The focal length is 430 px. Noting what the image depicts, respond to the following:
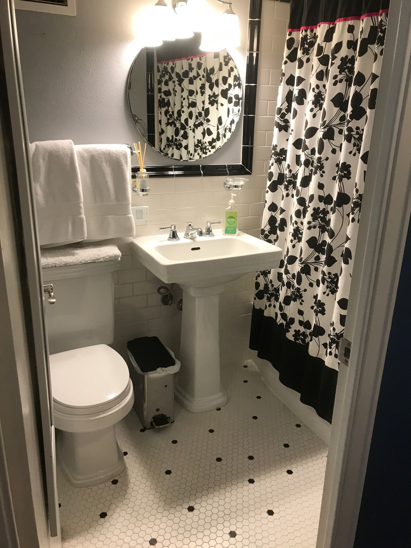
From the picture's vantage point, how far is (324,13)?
1.82m

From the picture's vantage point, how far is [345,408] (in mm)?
1094

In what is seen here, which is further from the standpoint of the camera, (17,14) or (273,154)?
(273,154)

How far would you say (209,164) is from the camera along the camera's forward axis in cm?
234

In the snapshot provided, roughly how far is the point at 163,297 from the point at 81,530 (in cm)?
118

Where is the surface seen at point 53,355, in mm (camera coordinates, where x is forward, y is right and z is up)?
(1923, -685, -366)

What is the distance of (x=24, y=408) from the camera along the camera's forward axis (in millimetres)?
825

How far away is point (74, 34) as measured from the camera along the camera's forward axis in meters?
1.86

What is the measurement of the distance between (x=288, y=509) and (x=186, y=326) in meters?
0.99

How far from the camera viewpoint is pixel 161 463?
2008mm

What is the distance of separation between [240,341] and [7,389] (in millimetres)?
2146

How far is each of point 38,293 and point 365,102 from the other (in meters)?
1.40

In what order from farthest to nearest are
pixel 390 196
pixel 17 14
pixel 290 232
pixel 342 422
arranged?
pixel 290 232 → pixel 17 14 → pixel 342 422 → pixel 390 196

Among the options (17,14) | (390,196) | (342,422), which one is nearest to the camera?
(390,196)

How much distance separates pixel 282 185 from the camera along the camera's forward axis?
226cm

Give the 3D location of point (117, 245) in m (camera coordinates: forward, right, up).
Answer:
(2.21, -0.46, 0.15)

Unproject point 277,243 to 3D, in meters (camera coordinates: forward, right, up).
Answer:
(2.32, 0.39, 0.17)

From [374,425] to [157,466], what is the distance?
4.02 ft

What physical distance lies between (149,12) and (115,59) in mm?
258

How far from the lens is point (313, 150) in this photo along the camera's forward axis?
1973 mm

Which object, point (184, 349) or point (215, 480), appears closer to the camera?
point (215, 480)

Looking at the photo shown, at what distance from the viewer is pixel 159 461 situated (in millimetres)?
2020
